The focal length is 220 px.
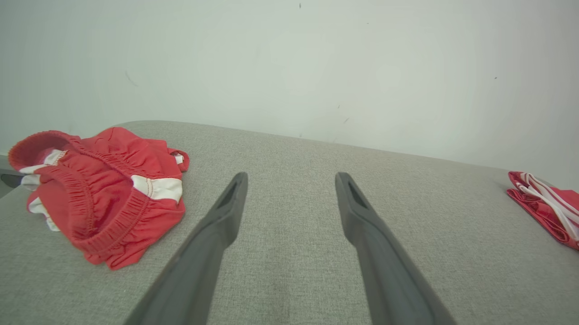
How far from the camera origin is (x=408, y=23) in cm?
49.6

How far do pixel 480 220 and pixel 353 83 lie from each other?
15.50 inches

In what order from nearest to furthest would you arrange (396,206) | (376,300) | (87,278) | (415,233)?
(376,300), (87,278), (415,233), (396,206)

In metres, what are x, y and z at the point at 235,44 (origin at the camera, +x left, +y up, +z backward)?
(0.117, 0.256, -0.507)

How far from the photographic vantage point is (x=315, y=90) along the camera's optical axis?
1.849ft

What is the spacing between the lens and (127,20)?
474 millimetres

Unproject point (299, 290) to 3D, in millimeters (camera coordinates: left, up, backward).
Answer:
(-10, -111, -179)

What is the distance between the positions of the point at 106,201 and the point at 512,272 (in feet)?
1.38

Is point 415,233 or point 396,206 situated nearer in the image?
point 415,233

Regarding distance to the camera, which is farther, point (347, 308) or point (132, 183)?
point (132, 183)

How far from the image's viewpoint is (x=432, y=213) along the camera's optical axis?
0.934ft

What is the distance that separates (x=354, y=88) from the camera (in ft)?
1.85

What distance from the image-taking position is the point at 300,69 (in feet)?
1.77

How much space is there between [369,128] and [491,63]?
34.2 cm

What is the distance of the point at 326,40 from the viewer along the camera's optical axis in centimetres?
50.9

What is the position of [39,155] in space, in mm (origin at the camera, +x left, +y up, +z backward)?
(260, 0, -220)

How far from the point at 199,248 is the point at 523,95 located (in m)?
0.88

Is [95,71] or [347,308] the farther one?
[95,71]

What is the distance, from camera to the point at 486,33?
0.51m

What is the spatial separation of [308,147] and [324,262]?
22.7cm

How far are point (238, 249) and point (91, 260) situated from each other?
0.11m

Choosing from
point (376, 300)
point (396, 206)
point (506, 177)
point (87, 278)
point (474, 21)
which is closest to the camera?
point (376, 300)

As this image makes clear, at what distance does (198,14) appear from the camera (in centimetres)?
47.5
